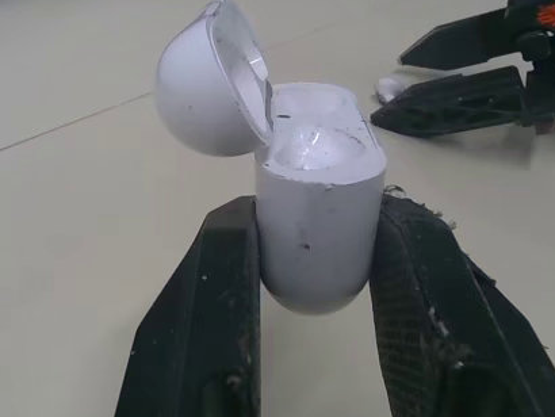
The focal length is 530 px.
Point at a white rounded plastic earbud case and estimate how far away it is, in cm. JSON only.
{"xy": [320, 157], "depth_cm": 8.0}
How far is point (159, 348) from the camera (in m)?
0.063
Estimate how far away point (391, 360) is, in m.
0.075
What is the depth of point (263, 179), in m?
0.081
